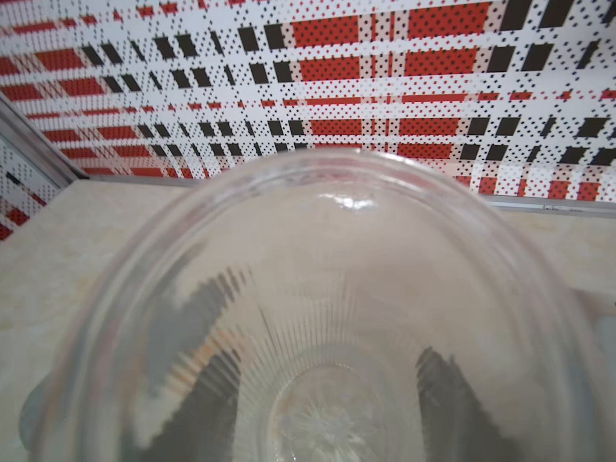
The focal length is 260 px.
Q: Estimate how far from the lens point x=573, y=259 is. Report lengths in m.
A: 0.248
Q: Estimate how far from the lens point x=559, y=104 is. Report lengths in m.
A: 0.252
Q: Estimate how far from the lens point x=69, y=226 is. Report lengths in m.
A: 0.429
